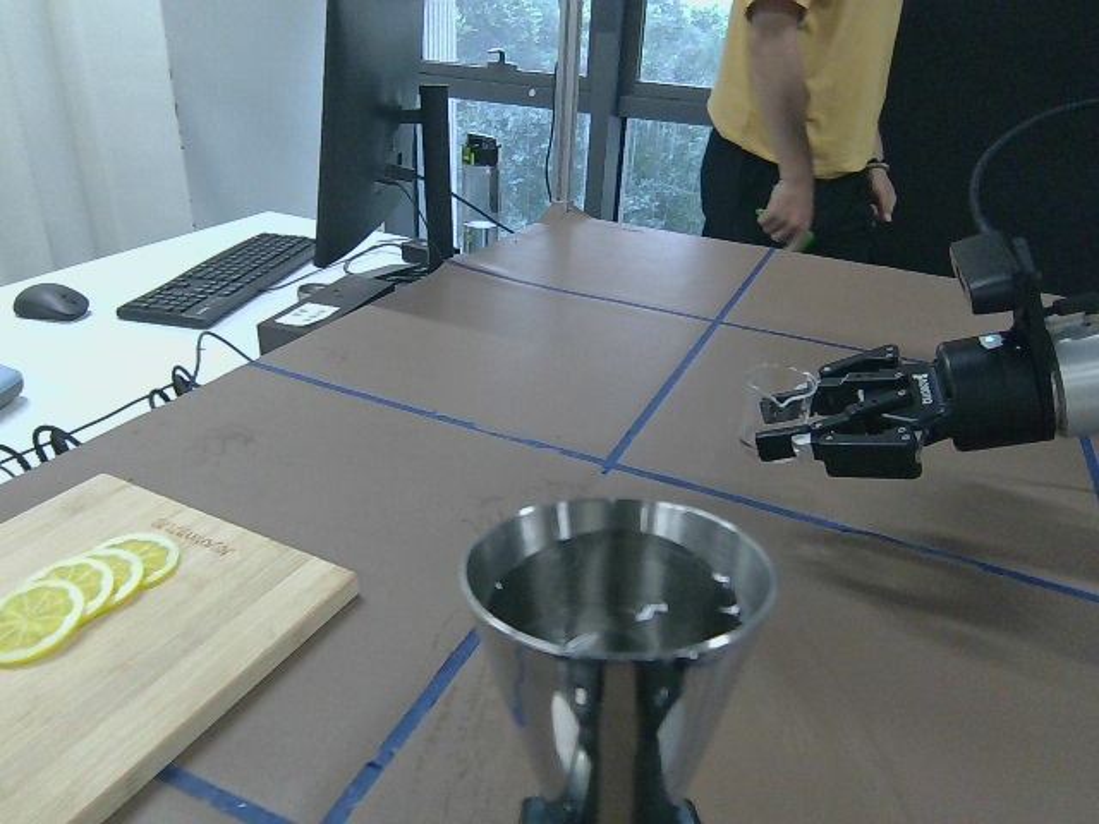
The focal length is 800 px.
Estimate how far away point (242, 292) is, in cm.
123.6
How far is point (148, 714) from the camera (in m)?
0.406
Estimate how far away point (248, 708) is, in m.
0.435
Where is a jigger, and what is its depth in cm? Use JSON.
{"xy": [620, 610], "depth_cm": 20.3}
